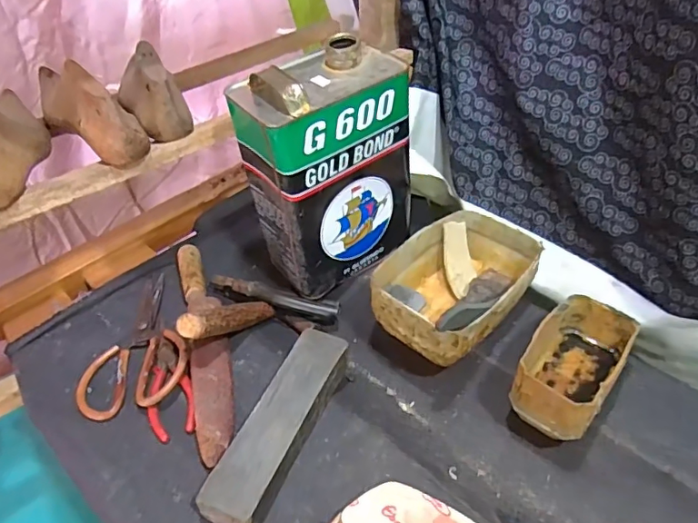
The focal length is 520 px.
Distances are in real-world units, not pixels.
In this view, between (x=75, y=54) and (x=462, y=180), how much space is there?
27.47 inches

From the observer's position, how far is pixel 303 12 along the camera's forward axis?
968mm

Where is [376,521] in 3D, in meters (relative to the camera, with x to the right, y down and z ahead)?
(0.022, 0.202, 0.403)

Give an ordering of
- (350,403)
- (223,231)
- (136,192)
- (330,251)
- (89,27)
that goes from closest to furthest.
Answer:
(350,403) → (330,251) → (223,231) → (89,27) → (136,192)

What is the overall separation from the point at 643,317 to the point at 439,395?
0.31 metres

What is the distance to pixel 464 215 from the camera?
61.7 cm

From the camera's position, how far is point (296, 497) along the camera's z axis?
1.464 ft

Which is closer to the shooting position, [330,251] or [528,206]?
[330,251]

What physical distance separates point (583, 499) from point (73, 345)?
0.55 m

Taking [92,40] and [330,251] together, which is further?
[92,40]

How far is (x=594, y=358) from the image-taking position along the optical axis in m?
0.52

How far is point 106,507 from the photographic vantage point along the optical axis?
0.45 m

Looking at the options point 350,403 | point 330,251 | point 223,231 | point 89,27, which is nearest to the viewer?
point 350,403

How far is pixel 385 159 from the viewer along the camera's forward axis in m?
0.57

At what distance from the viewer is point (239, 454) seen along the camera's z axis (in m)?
0.44

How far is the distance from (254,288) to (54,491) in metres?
0.44

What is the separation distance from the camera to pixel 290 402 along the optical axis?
476mm

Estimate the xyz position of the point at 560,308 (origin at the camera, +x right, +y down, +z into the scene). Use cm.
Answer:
(20.5, 4.5, 50.3)

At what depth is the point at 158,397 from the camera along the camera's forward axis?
510mm

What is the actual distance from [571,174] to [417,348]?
0.33 m

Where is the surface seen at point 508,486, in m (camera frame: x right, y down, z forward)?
(0.148, 0.208, 0.480)

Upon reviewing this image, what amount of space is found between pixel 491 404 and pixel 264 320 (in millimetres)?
268

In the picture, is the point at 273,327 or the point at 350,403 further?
the point at 273,327
